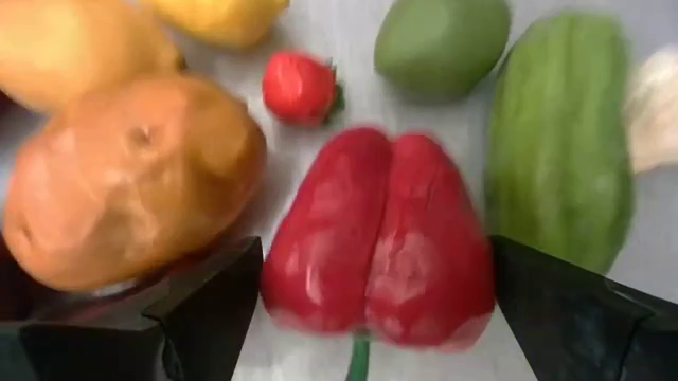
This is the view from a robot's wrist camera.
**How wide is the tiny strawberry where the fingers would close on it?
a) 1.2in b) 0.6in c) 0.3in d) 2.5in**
a

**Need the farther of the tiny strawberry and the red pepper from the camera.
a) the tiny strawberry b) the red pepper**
a

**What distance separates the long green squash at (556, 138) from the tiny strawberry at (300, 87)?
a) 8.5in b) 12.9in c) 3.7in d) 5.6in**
c

